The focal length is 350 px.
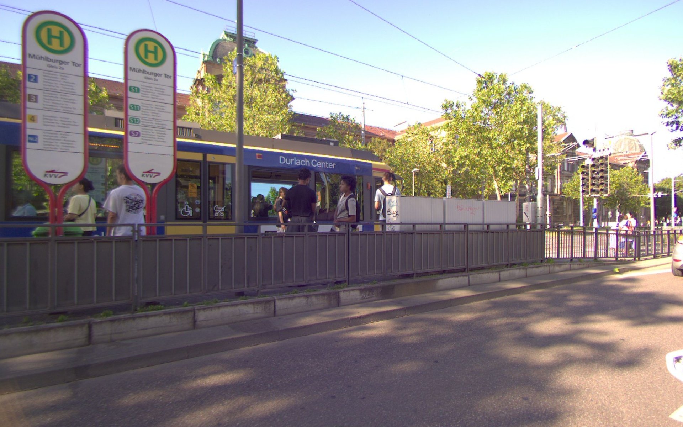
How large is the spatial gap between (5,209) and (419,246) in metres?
7.29

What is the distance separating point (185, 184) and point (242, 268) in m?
3.87

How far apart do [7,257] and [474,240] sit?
7.00 meters

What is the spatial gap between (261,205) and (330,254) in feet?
13.8

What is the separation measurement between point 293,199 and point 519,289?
478 cm

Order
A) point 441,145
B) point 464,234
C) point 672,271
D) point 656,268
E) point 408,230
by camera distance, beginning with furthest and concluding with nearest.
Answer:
point 441,145 > point 656,268 > point 672,271 > point 464,234 > point 408,230

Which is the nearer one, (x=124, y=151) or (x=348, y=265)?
(x=124, y=151)

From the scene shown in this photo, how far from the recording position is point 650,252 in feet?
42.8

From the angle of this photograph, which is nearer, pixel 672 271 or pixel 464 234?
pixel 464 234

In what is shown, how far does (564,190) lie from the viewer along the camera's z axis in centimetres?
7054

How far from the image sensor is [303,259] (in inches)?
199

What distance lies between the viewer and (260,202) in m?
8.84

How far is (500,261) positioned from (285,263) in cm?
504

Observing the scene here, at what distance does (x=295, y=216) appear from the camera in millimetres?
5383

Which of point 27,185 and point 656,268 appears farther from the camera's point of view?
point 656,268

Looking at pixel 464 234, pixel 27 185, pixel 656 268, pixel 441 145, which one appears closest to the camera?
pixel 27 185

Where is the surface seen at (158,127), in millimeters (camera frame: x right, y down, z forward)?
(-2228, -1025, 4205)

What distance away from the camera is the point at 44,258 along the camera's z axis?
137 inches

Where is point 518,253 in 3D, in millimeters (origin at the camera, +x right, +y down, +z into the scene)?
(3993, 812, 8012)

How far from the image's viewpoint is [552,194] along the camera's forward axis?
73.4m

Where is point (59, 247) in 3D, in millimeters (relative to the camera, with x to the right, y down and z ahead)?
(-2891, 309, 3558)

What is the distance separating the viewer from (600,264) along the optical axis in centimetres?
950

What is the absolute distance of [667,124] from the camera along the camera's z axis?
68.3ft
